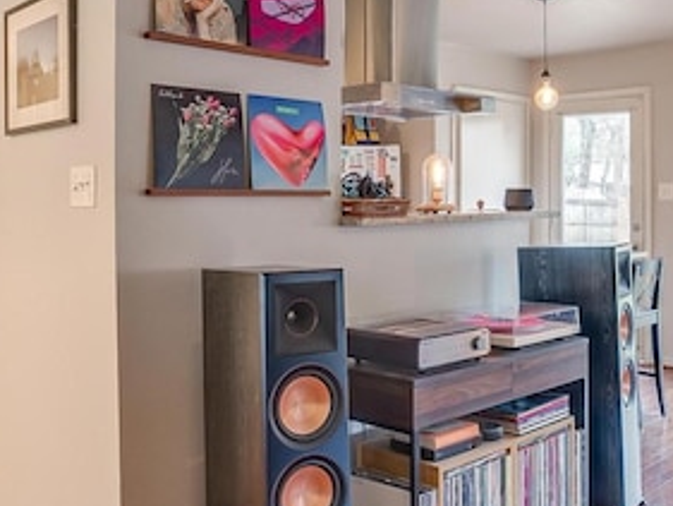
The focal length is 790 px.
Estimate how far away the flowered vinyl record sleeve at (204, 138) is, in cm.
237.1
